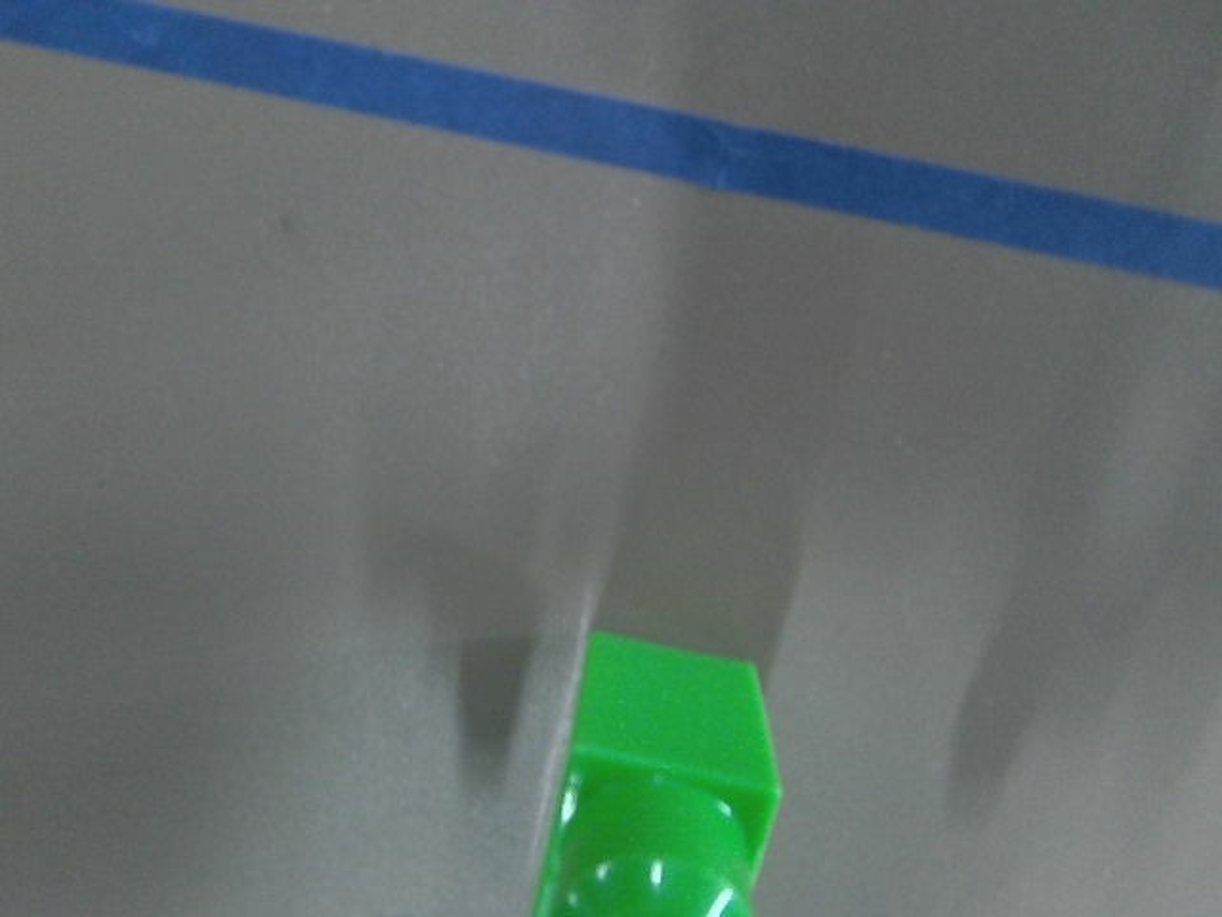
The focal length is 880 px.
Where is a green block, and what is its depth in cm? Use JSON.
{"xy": [673, 782], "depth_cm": 13.4}
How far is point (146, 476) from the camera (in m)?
0.164
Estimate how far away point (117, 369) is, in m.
0.160
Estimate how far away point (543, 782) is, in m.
0.177
